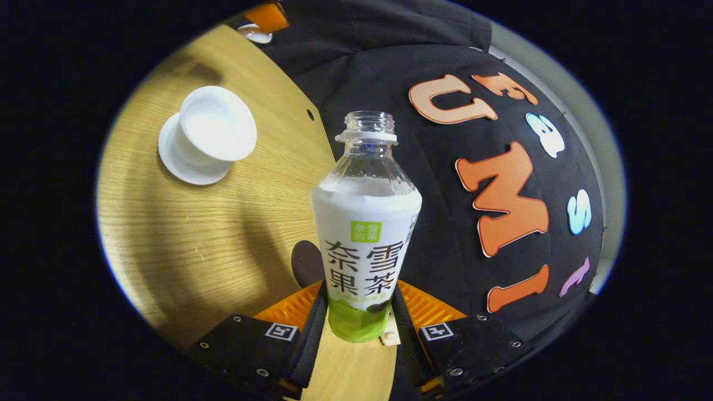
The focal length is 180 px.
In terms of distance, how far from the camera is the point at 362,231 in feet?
0.246

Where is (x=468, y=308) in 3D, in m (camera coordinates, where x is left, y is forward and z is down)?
(-0.354, 0.397, 0.378)

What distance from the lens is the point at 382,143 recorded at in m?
0.082

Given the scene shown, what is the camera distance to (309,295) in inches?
4.35

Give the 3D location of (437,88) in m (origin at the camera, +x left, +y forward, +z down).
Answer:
(-0.298, 0.480, -0.497)

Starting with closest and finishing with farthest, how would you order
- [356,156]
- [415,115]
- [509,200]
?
[356,156] → [509,200] → [415,115]

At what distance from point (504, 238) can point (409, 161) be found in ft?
1.310

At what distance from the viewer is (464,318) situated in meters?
0.065

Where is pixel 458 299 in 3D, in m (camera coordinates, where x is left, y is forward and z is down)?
(-0.313, 0.416, 0.332)

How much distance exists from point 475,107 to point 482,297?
2.390 feet

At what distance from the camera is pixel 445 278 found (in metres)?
0.443

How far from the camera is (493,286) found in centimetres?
38.0

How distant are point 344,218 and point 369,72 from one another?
0.792 m

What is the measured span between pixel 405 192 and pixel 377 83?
705mm

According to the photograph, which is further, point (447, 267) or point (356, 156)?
point (447, 267)

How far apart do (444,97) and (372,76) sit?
0.996 ft

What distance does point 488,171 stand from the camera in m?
0.422

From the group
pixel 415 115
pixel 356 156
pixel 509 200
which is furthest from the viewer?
pixel 415 115

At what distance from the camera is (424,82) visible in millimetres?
492

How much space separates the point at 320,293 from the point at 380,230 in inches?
3.23

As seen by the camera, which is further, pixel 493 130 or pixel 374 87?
pixel 374 87

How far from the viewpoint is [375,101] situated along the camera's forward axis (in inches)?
21.11

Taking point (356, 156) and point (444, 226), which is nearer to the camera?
point (356, 156)
